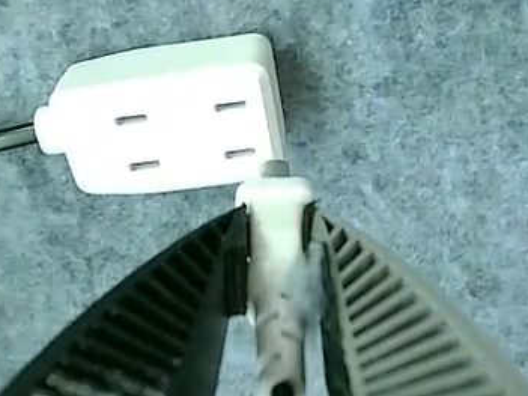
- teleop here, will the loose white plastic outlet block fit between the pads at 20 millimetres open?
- no
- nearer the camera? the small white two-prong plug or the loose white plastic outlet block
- the small white two-prong plug
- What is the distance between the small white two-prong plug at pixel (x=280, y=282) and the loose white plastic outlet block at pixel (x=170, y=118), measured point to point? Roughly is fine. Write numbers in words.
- forty-six millimetres
